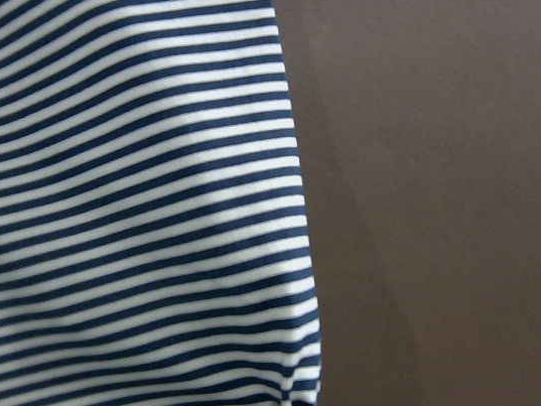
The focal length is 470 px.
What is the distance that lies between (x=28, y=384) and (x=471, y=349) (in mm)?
147

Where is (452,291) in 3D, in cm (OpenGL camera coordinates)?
(6.2, -3.0, -16.2)

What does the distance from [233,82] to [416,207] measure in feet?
0.247

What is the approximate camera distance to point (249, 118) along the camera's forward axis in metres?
0.148

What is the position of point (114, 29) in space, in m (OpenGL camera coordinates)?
(-0.049, 0.054, -0.142)

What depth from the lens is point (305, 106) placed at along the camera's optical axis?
162mm

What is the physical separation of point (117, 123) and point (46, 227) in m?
0.040

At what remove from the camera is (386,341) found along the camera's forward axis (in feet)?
0.534

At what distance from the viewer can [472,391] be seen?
16.3 centimetres

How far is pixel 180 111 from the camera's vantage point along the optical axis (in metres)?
0.143

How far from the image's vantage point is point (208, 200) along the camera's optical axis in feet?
0.467

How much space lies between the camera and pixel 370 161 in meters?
0.162

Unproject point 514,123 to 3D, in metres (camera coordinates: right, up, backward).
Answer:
(0.083, 0.027, -0.161)

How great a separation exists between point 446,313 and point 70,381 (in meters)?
0.127

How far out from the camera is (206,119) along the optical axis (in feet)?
0.472

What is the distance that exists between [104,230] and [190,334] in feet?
0.141

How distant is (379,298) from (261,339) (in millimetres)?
45

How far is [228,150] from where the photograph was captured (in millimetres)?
144
